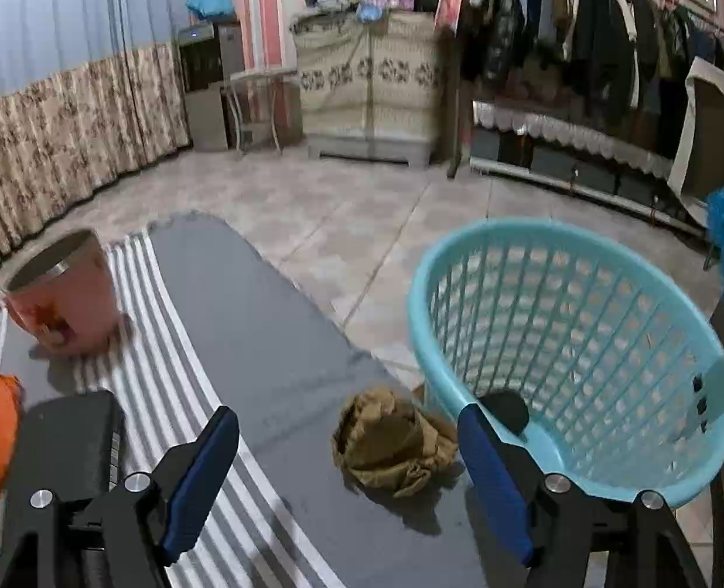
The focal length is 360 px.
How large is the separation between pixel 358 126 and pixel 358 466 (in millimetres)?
1959

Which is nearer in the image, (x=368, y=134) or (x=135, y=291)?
(x=135, y=291)

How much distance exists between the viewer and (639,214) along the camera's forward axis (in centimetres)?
156.6

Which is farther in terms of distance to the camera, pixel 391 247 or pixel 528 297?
pixel 391 247

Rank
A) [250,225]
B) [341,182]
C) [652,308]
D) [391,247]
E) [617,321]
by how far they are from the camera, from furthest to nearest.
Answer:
[341,182]
[250,225]
[391,247]
[617,321]
[652,308]

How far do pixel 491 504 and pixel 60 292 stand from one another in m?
0.230

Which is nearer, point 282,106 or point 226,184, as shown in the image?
point 226,184

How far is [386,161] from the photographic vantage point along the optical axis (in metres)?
1.960

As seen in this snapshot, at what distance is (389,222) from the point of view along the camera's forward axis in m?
1.361

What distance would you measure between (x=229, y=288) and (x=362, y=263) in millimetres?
901

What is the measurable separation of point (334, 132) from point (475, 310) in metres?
1.854

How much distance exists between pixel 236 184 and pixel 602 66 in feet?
6.322

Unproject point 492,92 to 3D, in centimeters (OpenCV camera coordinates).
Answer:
(62.8, -97.5, 146.4)

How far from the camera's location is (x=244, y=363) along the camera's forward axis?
7.55 inches

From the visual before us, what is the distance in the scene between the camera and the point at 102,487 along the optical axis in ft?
0.368

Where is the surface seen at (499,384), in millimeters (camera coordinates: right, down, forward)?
(155, 99, 378)

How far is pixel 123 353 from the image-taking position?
19.5 cm

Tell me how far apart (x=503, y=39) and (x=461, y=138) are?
738mm

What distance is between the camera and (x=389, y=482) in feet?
0.419

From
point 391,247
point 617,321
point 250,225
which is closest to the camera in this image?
point 617,321

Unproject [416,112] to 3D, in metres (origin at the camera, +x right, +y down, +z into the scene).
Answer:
(0.285, -0.942, 1.690)

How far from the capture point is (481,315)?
320 millimetres

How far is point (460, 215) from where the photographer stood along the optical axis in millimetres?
1430
